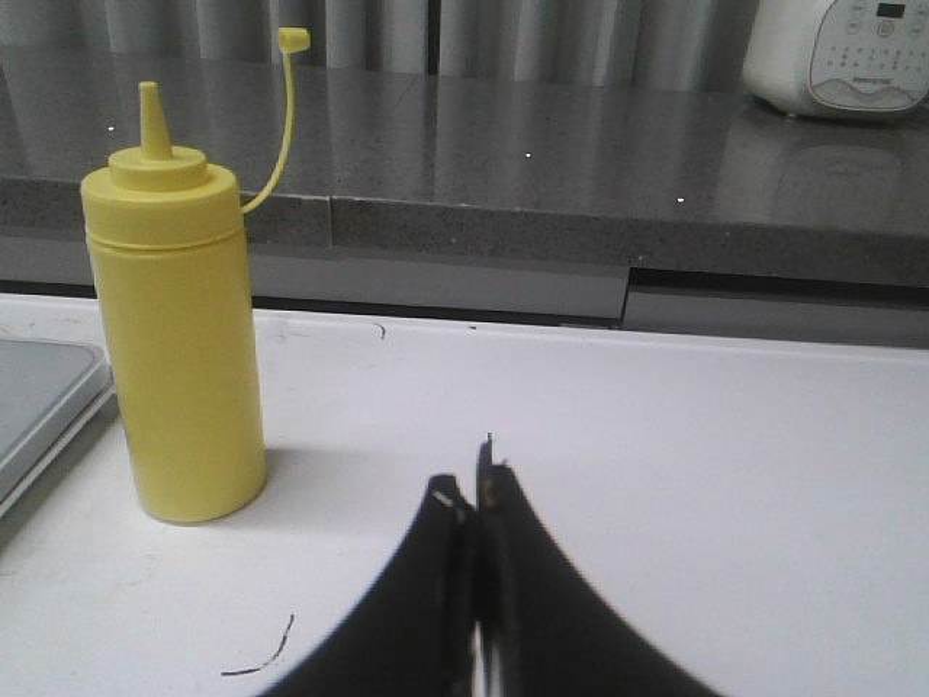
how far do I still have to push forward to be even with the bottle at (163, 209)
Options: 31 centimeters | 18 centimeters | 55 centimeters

18 centimeters

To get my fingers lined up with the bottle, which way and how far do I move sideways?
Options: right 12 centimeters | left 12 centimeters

left 12 centimeters

